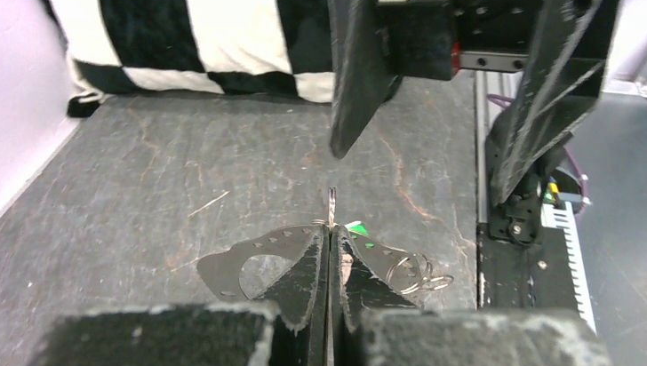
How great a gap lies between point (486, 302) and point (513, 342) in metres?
0.481

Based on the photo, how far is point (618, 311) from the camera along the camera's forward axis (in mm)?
436

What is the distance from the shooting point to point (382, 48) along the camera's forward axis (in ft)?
0.747

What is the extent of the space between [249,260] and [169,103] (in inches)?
15.37

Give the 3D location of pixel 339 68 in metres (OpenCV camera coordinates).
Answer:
(0.009, -0.061, 0.206)

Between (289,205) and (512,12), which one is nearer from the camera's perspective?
(512,12)

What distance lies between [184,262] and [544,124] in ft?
1.550

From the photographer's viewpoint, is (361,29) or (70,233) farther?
(70,233)

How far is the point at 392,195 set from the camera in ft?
1.863

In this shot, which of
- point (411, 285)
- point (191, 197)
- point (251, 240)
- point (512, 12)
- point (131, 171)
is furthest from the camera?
point (131, 171)

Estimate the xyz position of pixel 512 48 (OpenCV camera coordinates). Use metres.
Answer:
(0.103, -0.073, 0.206)

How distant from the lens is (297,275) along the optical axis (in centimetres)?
9.8

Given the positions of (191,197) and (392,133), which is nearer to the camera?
(191,197)

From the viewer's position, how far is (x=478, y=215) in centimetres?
53.8

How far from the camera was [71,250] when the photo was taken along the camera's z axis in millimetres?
548

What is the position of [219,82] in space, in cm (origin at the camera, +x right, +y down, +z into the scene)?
(-17.9, -17.5, 67.3)

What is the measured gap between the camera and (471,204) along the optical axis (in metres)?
0.548

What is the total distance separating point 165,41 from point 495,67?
0.551 meters

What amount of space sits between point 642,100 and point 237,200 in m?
0.719

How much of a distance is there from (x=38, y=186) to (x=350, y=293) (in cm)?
71.7

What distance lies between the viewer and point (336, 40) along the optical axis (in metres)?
0.207

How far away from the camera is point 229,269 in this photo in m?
0.511

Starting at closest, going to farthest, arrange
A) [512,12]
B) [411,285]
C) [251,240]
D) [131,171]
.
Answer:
[512,12] → [411,285] → [251,240] → [131,171]
